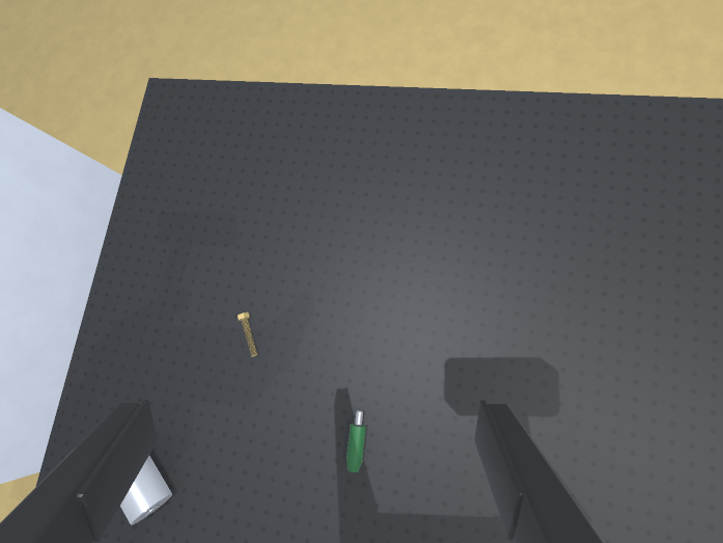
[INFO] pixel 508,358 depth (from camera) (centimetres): 32
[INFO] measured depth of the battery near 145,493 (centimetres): 32
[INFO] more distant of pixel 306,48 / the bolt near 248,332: pixel 306,48
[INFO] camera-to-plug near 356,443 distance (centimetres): 31
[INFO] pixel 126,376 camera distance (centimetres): 37
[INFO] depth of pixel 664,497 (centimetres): 28
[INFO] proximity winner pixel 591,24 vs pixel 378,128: pixel 378,128
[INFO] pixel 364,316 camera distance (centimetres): 34
